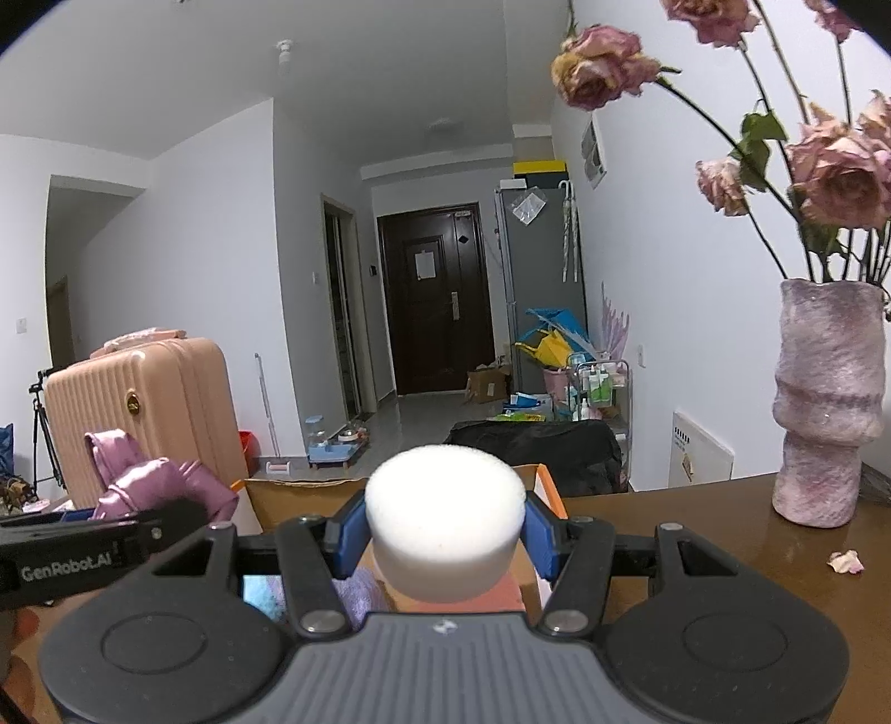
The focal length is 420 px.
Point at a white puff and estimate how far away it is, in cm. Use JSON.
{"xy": [444, 509], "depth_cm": 11.6}
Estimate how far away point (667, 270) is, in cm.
116.6
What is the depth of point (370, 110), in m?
2.701
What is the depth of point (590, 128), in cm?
164.5
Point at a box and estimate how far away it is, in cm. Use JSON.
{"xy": [277, 501], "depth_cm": 41.5}
